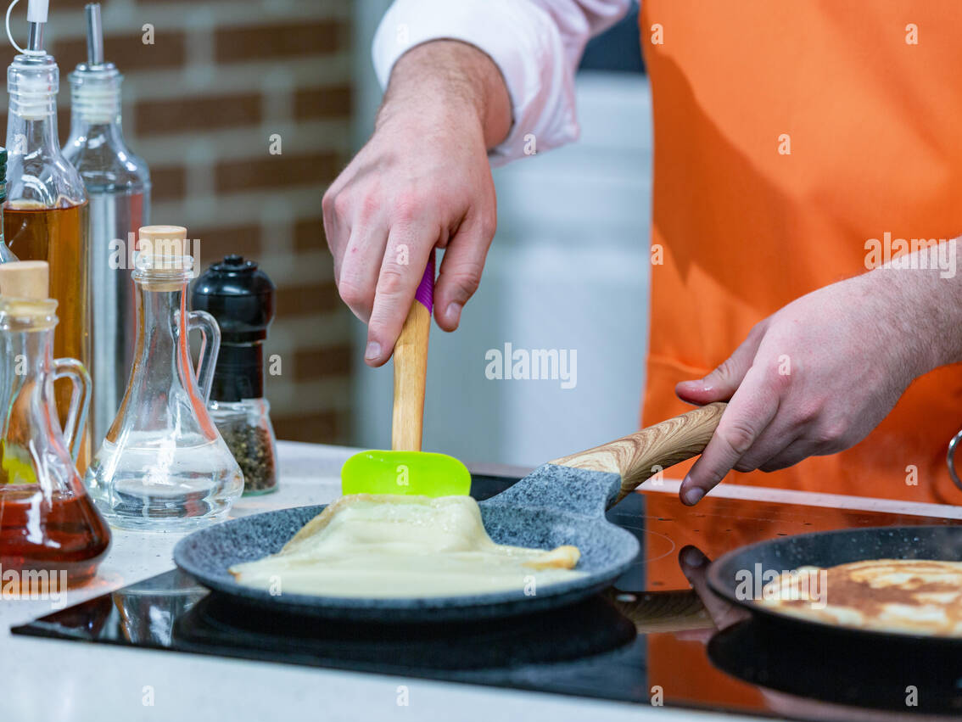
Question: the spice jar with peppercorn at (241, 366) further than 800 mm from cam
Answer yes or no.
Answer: Yes

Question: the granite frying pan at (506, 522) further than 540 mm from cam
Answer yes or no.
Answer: Yes

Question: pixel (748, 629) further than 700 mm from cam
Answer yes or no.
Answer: Yes

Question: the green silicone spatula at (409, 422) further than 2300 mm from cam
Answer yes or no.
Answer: No

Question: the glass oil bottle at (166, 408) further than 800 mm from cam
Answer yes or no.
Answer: Yes

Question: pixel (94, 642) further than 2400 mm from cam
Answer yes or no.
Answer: No

